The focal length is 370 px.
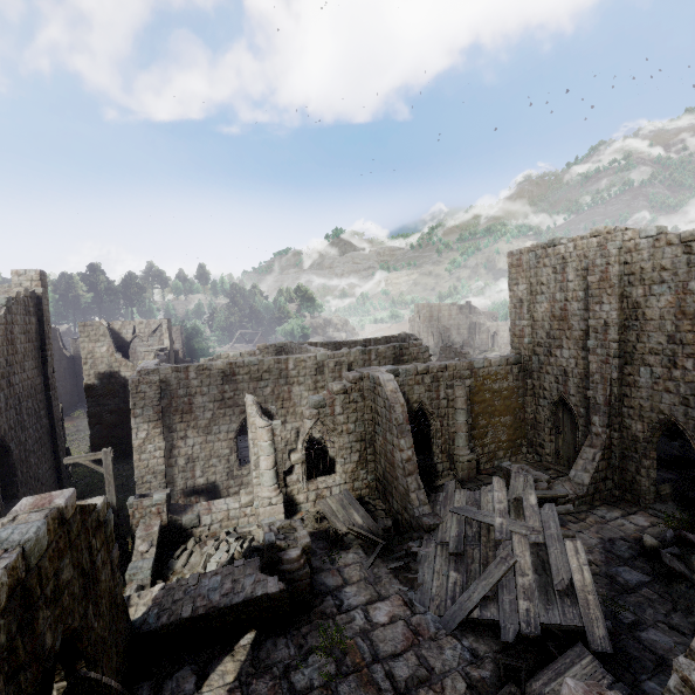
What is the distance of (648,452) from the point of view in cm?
1573

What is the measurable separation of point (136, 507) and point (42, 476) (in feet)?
31.9

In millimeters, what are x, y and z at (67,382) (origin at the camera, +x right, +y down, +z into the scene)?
(-34960, 4374, 46884)

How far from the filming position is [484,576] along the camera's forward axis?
11.3 meters

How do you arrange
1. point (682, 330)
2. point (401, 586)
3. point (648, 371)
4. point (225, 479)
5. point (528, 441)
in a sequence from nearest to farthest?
1. point (401, 586)
2. point (682, 330)
3. point (648, 371)
4. point (225, 479)
5. point (528, 441)

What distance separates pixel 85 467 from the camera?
27.3 m

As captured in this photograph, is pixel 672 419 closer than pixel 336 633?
No

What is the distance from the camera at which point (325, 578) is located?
1268 cm

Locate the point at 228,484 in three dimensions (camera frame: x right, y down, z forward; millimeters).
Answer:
(-6163, 7165, 19538)

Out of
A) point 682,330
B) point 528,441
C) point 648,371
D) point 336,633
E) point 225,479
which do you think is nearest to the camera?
point 336,633

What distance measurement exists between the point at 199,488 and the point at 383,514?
369 inches

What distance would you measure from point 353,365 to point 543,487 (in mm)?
11184

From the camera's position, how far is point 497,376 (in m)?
20.6

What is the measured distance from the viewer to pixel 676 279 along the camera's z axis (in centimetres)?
1419

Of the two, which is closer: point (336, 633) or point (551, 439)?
point (336, 633)

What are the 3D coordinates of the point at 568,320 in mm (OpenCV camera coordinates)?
(11029, -1347, 18669)

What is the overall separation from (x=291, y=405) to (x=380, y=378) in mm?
6367

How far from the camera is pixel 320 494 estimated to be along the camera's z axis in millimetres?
17424

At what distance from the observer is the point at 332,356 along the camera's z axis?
2135cm

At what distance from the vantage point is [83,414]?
4645cm

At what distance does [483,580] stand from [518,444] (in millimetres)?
11841

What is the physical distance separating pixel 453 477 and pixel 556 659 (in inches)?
369

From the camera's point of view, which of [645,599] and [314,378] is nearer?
[645,599]
